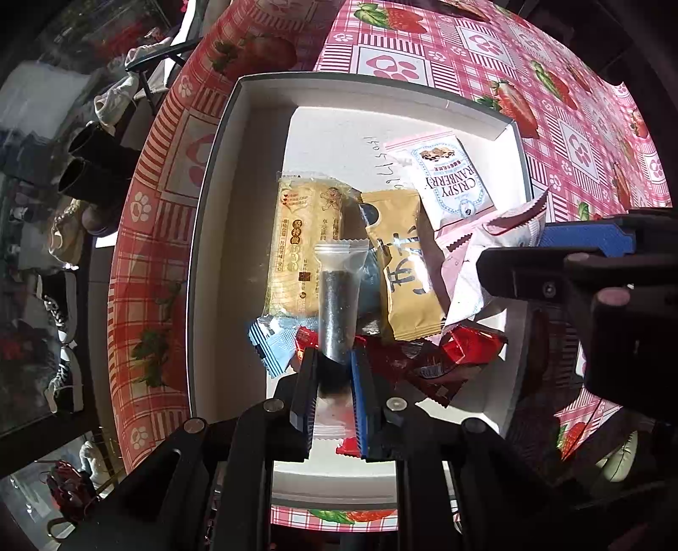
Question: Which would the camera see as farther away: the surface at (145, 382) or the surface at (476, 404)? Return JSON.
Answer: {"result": "surface at (476, 404)"}

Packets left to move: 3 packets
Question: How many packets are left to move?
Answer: There are 3 packets left to move.

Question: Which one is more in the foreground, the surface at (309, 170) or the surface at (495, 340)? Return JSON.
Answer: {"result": "surface at (495, 340)"}

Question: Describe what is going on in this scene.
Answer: A shallow box holding several wrapped packets in yellow, white, red and blue sits on a pink and red cloth printed with strawberries and paw prints. Dark gripper fingers reach in from the bottom around a clear stick-shaped packet, and another dark mechanical part is on the right. Several shoes can be seen in the background on the left.

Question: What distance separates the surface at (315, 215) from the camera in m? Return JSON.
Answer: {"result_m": 0.145}

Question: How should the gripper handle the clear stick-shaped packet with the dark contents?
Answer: Hold it gently but securely so the wrapper doesn't tear and the contents aren't crushed.

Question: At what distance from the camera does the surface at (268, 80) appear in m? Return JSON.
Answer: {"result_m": 0.134}

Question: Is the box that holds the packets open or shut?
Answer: Open at the top

